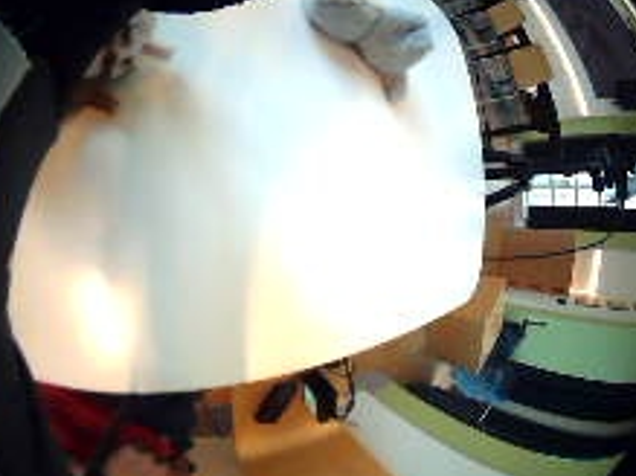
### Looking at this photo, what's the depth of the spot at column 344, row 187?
~19.6 cm.

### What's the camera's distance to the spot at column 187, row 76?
~12.0 cm.

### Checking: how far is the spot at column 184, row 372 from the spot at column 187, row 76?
~24.0 cm.

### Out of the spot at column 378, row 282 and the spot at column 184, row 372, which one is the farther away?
The spot at column 378, row 282.

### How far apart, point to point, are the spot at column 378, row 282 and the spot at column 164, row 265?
~20.4 cm.

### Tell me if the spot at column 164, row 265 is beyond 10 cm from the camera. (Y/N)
Y.

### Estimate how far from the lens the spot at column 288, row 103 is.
~16.2 cm.

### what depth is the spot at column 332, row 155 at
~18.7 cm.

